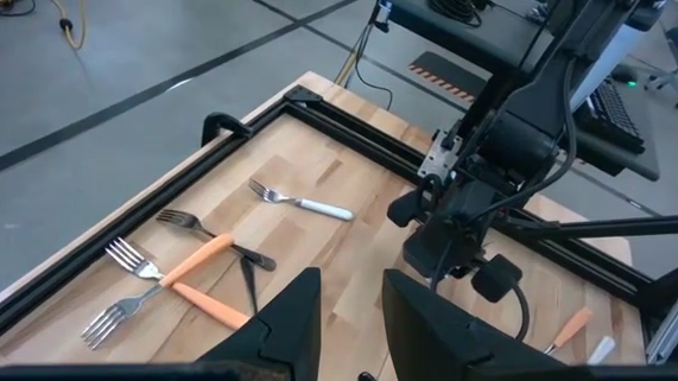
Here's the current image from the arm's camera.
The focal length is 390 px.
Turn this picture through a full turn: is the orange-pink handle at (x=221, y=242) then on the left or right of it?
left
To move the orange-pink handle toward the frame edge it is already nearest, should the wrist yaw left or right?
right
